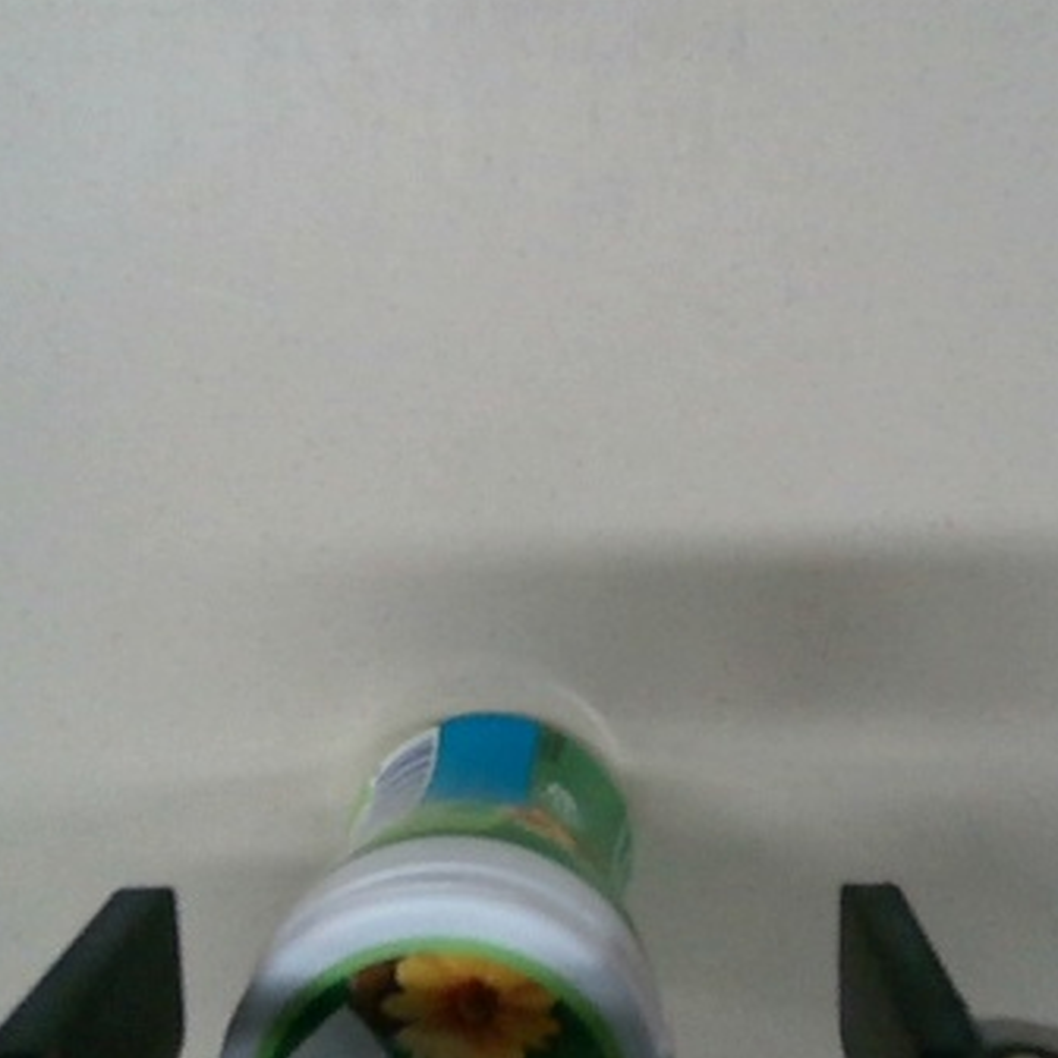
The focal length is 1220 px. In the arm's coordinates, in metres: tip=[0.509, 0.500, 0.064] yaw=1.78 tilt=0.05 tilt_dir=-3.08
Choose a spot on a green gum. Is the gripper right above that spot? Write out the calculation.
Green gum: at (467, 1021)
Spot straight below the gripper: (514, 903)
Error right in the picture ≈ -0.005 m
Error up in the picture ≈ -0.010 m
Picture right, in the arm's axes = (cos(yaw), sin(yaw)) = (cos(1.78), sin(1.78)) = (-0.208, 0.978)
Picture up, in the arm's axes = (-sin(yaw), cos(yaw)) = (-0.978, -0.208)
Move = error right * picture right + error up * picture up = -0.005 * (-0.208, 0.978) + (-0.010) * (-0.978, -0.208) = (0.011, -0.003) m
Goal = tip + move = (0.509, 0.500) + (0.011, -0.003) = (0.520, 0.497) m
Length of the move = sqrt(0.011^2 + (-0.003)^2) = 0.011 m
Lined up (within 0.02 m)? 0.011 < 0.02, so yes
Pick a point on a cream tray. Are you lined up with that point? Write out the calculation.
Cream tray: at (517, 206)
Spot straight below the gripper: (514, 903)
Error right in the picture ≈ -0.001 m
Error up in the picture ≈ 0.098 m
Picture right, in the arm's axes = (cos(yaw), sin(yaw)) = (cos(1.78), sin(1.78)) = (-0.208, 0.978)
Picture up, in the arm's axes = (-sin(yaw), cos(yaw)) = (-0.978, -0.208)
Move = error right * picture right + error up * picture up = -0.001 * (-0.208, 0.978) + 0.098 * (-0.978, -0.208) = (-0.096, -0.021) m
Goal = tip + move = (0.509, 0.500) + (-0.096, -0.021) = (0.413, 0.479) m
Length of the move = sqrt((-0.096)^2 + (-0.021)^2) = 0.098 m
Lined up (within 0.02 m)? 0.098 >= 0.02, so no
